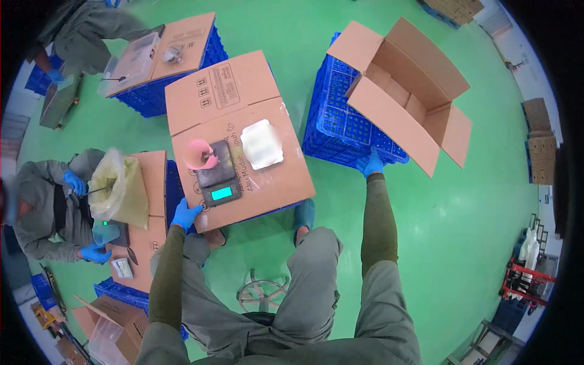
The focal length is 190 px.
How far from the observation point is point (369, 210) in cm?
44.2

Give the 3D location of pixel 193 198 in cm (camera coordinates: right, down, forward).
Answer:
(-29.5, 2.9, 58.1)

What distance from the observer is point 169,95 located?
0.557m

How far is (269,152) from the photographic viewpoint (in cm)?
56.8

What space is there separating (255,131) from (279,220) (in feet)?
1.697

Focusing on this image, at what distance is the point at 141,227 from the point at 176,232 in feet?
0.939

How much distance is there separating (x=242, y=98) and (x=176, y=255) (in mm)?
535

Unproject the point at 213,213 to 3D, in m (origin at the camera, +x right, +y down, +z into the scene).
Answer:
(-0.224, 0.075, 0.590)

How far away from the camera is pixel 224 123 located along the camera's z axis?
0.583 meters

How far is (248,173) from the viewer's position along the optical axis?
592 millimetres

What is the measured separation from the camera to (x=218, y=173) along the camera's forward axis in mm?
556

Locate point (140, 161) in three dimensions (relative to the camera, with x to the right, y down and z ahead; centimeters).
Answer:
(-53.7, -11.0, 55.9)

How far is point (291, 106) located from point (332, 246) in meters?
0.951

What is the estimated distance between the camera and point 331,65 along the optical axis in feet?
2.031

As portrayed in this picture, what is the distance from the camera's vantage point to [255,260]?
0.977 meters

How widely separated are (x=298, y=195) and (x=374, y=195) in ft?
0.799

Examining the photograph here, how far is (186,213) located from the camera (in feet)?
1.714
